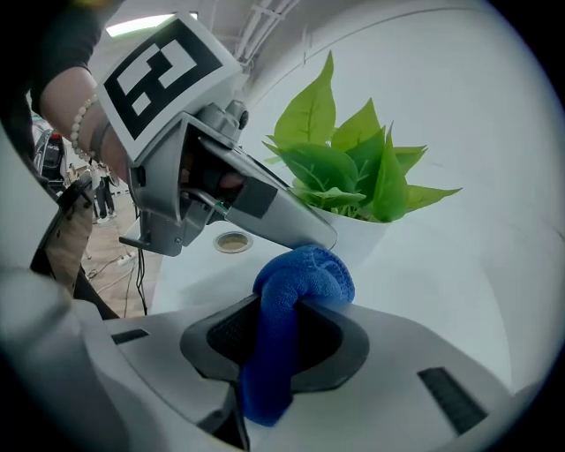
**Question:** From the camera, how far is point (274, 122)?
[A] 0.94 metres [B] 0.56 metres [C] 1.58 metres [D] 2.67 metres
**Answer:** [C]

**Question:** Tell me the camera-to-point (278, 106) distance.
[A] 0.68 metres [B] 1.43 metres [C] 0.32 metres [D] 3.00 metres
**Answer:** [B]

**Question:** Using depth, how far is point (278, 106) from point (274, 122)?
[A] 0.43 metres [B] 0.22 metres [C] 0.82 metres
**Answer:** [B]

